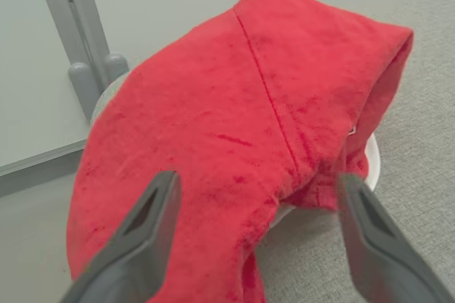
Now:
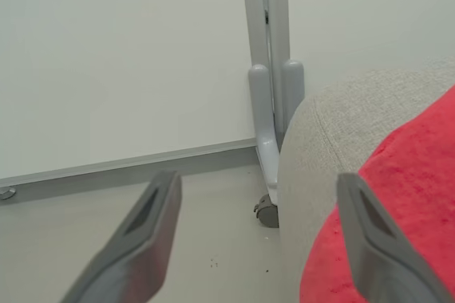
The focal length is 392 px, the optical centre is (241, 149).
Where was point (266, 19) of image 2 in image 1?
[74, 16]
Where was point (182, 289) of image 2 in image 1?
[33, 301]
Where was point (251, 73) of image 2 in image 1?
[72, 72]
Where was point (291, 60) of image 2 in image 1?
[112, 55]
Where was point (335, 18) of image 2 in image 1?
[146, 8]
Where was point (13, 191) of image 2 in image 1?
out of view
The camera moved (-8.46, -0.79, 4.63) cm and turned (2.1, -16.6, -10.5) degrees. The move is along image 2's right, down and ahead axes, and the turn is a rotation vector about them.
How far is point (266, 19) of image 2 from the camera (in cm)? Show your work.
Match in image 1: (74, 16)
Lens distortion: small
Without the rotation = (74, 16) rotated by (-2.1, 16.6, 10.5) degrees = (220, 24)
Disparity in x = 220 − 266 = -46 px
Pixels from centre = 220 − 241 = -21 px
Depth = (focal length × move right − pixels from centre × move ahead) / disparity = (392 × (-8.46) − (-21) × 4.63) / (-46) = (-3316.32 − (-97.23)) / (-46) = -3219.09 / (-46) = 70.0 cm
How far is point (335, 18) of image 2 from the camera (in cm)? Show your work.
Match in image 1: (146, 8)
Lens distortion: small
Without the rotation = (146, 8) rotated by (-2.1, 16.6, 10.5) degrees = (286, 22)
Disparity in x = 286 − 335 = -49 px
Pixels from centre = 286 − 241 = 45 px
Depth = (focal length × move right − pixels from centre × move ahead) / disparity = (392 × (-8.46) − 45 × 4.63) / (-49) = (-3316.32 − 208.35) / (-49) = -3524.67 / (-49) = 71.9 cm
